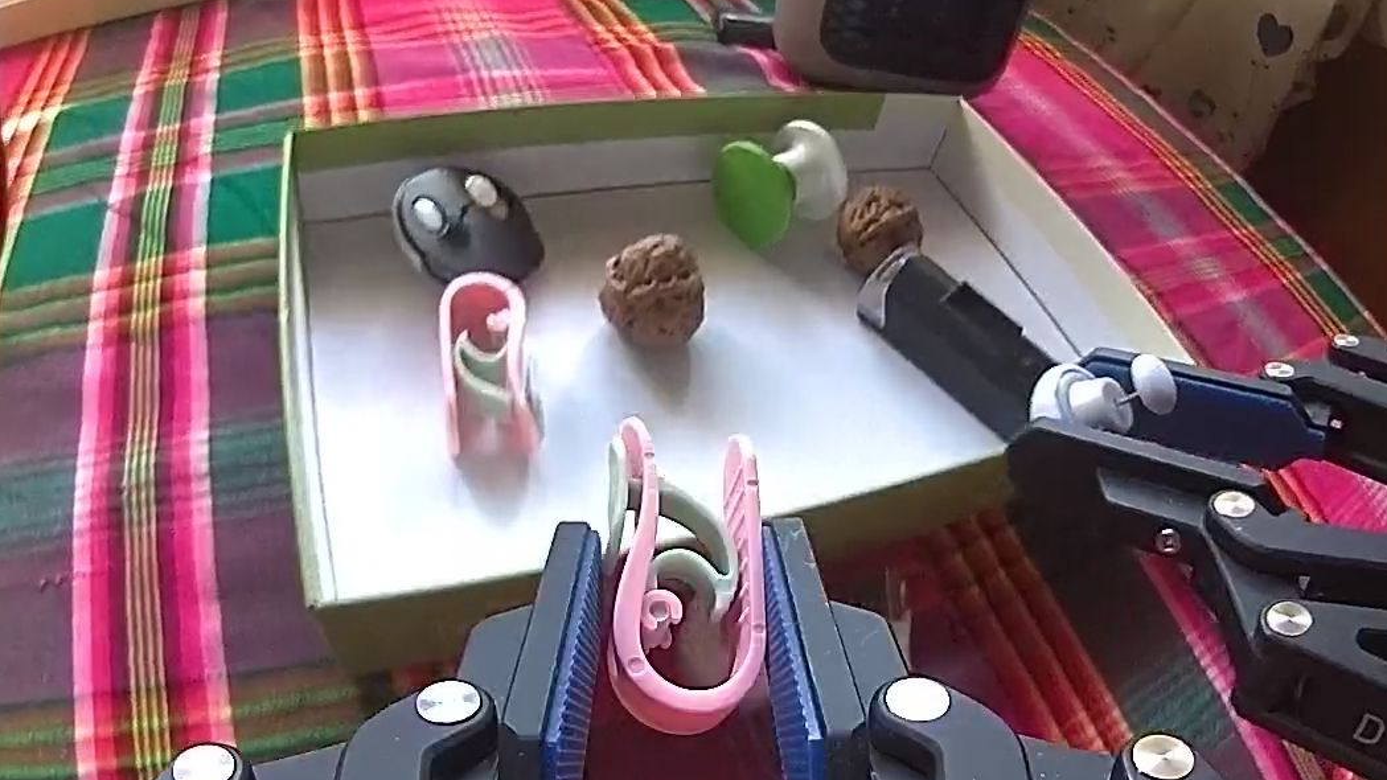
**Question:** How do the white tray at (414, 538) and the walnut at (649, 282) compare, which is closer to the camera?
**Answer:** It looks like the white tray is nearer.

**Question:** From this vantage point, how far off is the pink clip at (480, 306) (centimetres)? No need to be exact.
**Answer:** 20 cm.

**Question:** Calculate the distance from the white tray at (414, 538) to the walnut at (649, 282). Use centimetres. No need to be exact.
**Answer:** Around 8 cm, point to point.

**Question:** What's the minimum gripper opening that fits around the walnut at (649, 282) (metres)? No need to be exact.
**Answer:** I'd estimate 0.03 m.

